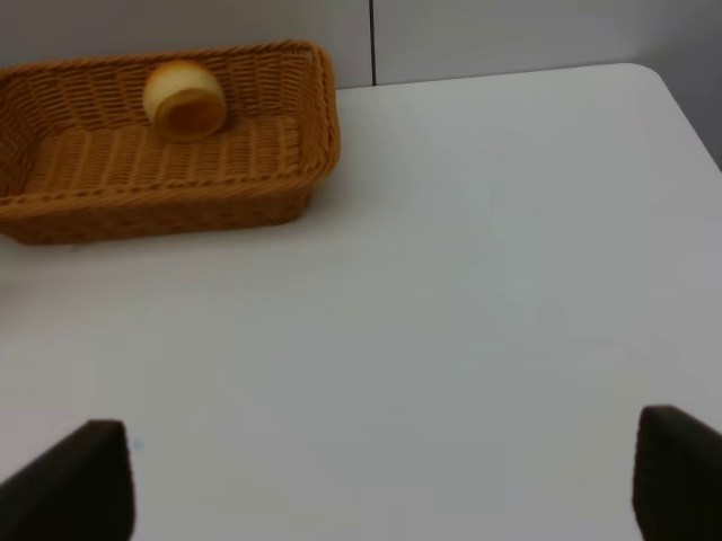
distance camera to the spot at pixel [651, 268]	20 inches.
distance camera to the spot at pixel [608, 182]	22 inches.
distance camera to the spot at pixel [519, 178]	22 inches.
